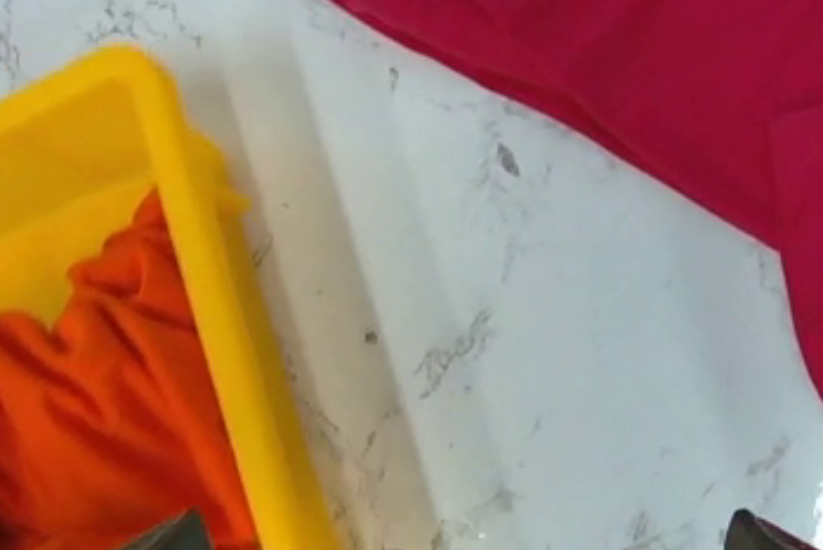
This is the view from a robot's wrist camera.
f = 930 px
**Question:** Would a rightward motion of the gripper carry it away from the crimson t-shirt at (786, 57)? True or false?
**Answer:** False.

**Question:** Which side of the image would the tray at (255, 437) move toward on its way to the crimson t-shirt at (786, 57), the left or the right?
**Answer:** Right.

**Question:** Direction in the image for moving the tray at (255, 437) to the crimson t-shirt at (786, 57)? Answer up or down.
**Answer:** Up.

